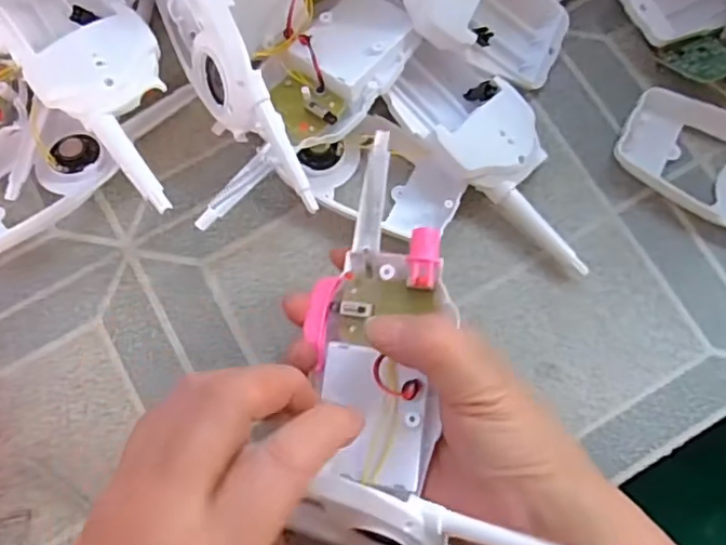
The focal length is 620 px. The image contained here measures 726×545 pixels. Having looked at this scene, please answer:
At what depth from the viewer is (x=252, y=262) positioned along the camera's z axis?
1.112 feet

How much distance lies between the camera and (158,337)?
1.075 ft

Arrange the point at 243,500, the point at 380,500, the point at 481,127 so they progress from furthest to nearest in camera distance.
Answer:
the point at 481,127 → the point at 380,500 → the point at 243,500

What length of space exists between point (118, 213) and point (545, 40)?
26.4 cm

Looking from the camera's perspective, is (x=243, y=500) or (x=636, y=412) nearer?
(x=243, y=500)

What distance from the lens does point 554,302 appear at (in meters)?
0.345

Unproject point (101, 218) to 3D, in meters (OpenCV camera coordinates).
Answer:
(-0.150, -0.030, 0.343)

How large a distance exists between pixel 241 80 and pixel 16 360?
7.52 inches

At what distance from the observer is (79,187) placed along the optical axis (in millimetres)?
331

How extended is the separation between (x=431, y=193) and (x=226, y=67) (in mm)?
129

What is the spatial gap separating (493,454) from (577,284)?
5.28 inches

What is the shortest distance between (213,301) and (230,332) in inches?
0.78

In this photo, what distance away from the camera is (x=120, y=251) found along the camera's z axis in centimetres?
33.7

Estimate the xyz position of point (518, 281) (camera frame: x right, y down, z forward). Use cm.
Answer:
(8.4, 0.5, 34.7)

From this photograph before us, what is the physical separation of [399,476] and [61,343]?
195 millimetres

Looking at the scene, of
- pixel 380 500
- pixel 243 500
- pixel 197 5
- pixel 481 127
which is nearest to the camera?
pixel 243 500

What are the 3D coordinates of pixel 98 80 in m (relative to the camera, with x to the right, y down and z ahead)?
(-0.126, -0.091, 0.286)

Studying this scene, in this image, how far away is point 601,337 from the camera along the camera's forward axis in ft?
1.119

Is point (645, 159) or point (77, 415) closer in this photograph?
point (77, 415)

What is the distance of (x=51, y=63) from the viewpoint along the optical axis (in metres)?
0.287

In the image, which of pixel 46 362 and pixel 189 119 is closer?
pixel 46 362

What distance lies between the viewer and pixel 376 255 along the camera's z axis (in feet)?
0.947

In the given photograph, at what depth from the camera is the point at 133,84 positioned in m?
0.294
